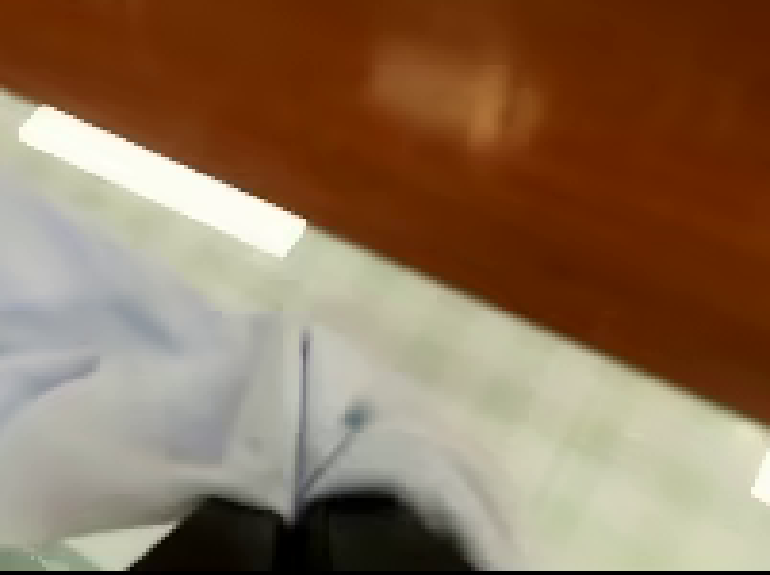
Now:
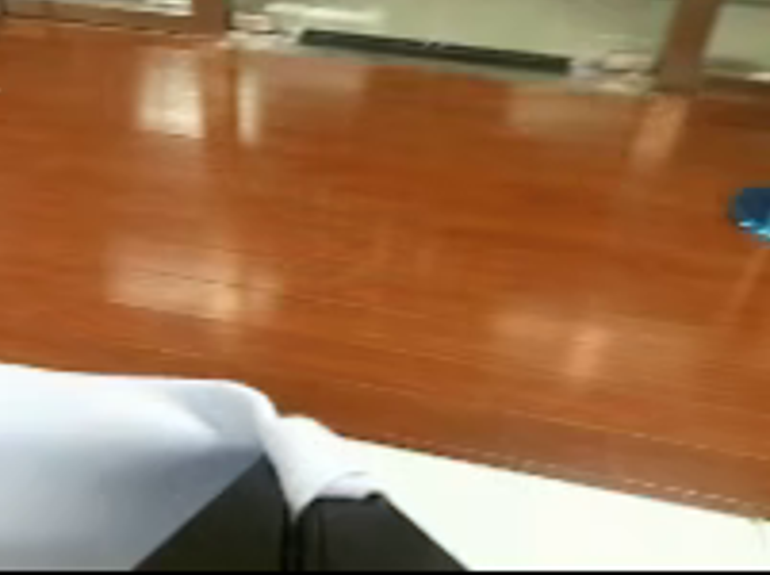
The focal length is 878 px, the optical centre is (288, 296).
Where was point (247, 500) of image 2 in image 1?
on the gripper
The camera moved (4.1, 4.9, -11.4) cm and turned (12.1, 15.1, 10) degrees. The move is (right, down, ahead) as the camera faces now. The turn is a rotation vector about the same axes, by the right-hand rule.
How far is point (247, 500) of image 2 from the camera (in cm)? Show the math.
In image 1: it moves with the camera, so can't triangulate
Depth: about 16.4 cm
